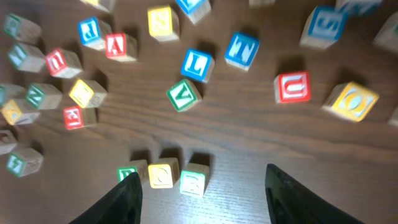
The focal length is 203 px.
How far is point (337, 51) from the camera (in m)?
0.226
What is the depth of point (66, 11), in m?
0.310
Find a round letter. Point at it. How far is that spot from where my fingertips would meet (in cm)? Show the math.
Where the fingertips would meet: at (196, 185), depth ≈ 9.5 cm
Round letter: at (351, 100), depth ≈ 19.9 cm
Ahead = object depth - fingertip depth = 19.9 - 9.5 = 10.4 cm
Right of the fingertips ≈ 15.5 cm
Down from the fingertips ≈ -4.5 cm
Straight-line distance = √(ahead² + right² + down²) = √(10.4² + 15.5² + (-4.5)²) = 19.2 cm
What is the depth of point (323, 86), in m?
0.231
